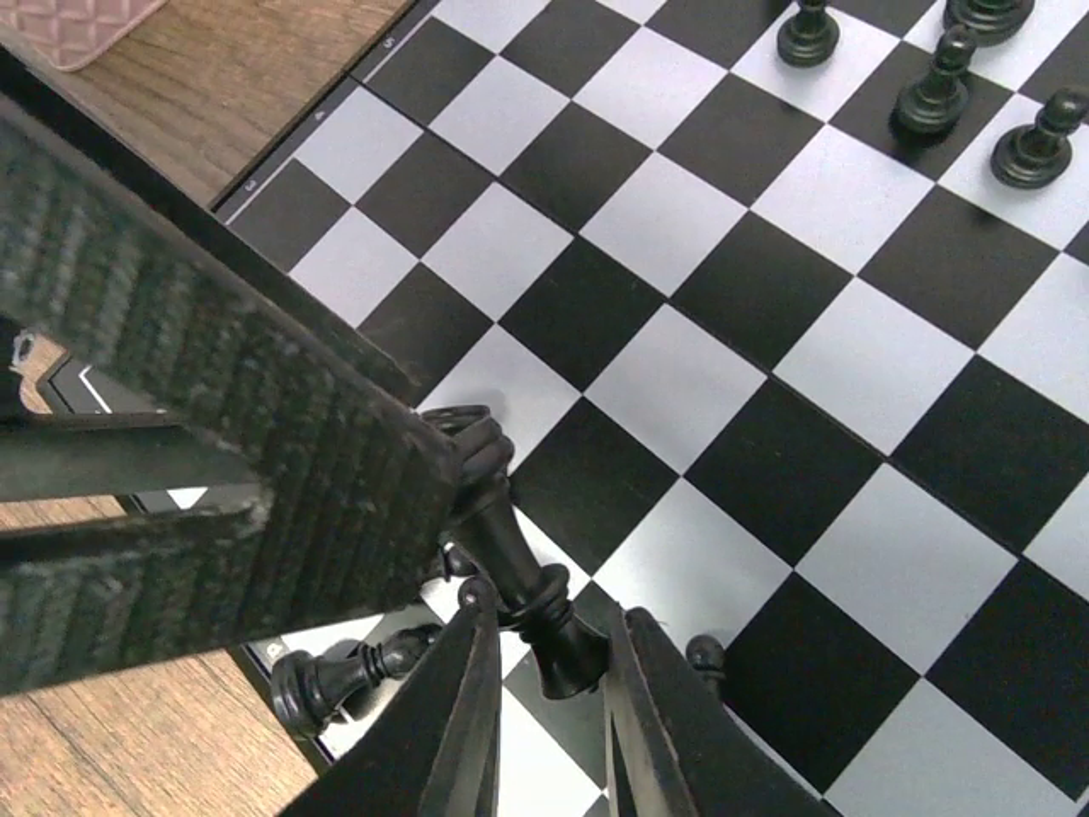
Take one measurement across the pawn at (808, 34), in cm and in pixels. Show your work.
Physical size ~ 1.6 cm
Edge pixels: (778, 34), (839, 34)
Size in the image = 839 - 778 = 61 px
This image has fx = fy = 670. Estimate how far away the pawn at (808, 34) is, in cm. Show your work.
Distance = focal length * physical size / size in the image = 670 * 1.6 / 61 = 17.6 cm
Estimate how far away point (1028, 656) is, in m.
0.131
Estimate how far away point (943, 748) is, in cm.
13.0
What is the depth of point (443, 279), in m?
0.185
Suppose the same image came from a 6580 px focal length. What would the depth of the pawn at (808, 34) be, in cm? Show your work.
Distance = focal length * physical size / size in the image = 6580 * 1.6 / 61 = 172.6 cm
